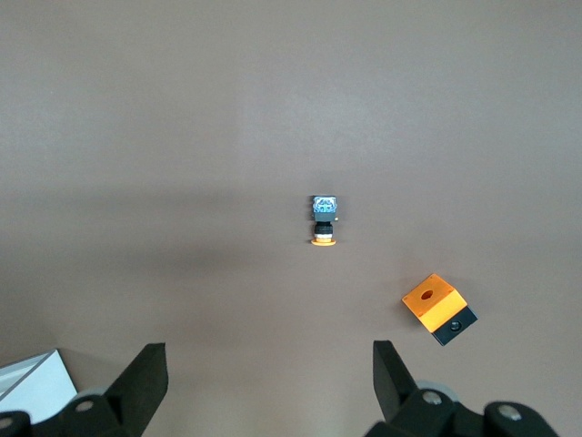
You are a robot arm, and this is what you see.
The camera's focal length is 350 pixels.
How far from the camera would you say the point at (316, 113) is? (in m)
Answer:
0.539 m
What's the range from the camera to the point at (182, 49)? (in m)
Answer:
0.512 m
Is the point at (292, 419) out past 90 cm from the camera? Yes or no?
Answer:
no
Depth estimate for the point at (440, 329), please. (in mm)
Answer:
535 mm
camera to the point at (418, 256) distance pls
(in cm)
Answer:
59.0 cm
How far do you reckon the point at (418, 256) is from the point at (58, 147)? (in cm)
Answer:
59.5 cm
